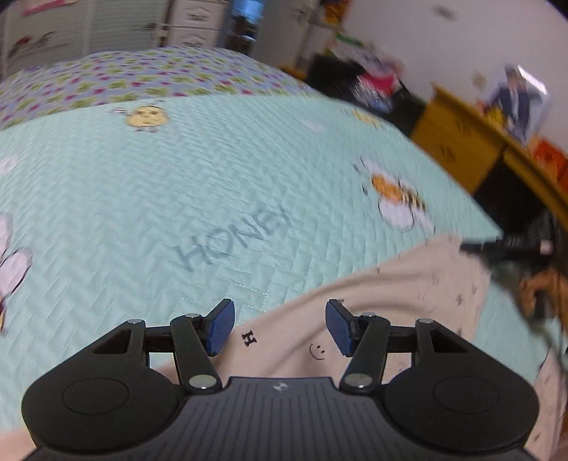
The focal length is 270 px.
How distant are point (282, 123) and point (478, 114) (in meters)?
0.93

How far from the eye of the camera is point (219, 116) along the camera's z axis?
1.358 feet

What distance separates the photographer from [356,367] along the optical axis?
0.07 m

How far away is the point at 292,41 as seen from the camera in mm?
1838

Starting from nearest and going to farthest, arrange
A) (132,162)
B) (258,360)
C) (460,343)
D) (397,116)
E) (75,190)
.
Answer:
1. (460,343)
2. (258,360)
3. (75,190)
4. (132,162)
5. (397,116)

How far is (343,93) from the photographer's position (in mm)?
1288

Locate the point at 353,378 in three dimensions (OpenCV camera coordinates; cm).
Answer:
(1.9, 3.6, 6.1)

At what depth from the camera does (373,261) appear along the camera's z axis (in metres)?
0.26

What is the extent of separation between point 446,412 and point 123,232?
0.799 feet

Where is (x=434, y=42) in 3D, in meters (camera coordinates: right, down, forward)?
(1.008, -1.297, 1.120)

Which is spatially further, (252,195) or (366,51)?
(366,51)

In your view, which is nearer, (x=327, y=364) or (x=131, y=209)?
(x=327, y=364)

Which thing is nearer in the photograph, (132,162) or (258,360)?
(258,360)

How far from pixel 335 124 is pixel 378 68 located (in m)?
1.34

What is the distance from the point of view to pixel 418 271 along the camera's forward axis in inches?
10.39

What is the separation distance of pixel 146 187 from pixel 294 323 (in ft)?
0.66

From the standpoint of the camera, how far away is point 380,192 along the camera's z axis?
0.37 m

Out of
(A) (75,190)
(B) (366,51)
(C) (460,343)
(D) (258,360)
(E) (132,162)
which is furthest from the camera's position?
(B) (366,51)

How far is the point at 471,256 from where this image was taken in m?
0.33

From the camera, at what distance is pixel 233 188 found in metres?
0.28

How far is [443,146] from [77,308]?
4.274ft

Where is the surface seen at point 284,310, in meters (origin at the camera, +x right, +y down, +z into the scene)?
(0.004, 0.051, 0.194)

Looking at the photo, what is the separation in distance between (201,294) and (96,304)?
82 mm
